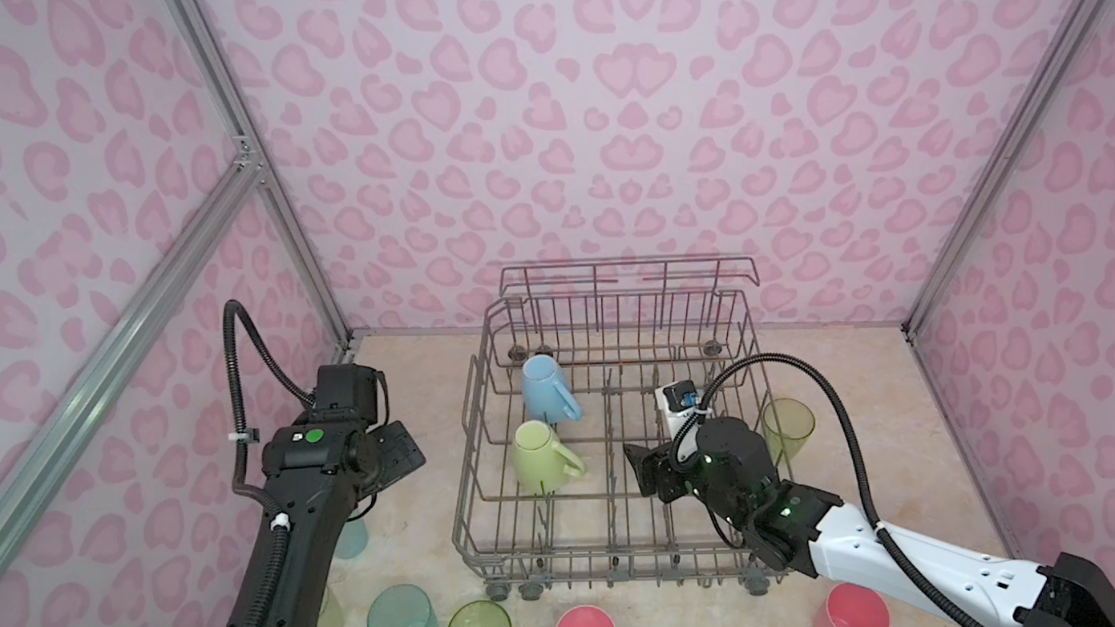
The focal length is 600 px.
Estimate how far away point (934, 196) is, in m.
1.04
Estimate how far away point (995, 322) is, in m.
1.04
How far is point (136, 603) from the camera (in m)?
0.74
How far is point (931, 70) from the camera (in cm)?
88.9
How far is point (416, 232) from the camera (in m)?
1.08
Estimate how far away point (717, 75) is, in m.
0.90
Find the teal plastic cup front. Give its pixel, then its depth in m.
(404, 622), 0.777 m
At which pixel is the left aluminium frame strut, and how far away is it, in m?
(9, 503), 0.544 m
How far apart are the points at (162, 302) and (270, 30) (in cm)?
41.3
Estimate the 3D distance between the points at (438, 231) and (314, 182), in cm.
21.1
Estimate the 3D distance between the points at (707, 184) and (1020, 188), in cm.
49.9
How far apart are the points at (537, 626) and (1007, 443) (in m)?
0.83
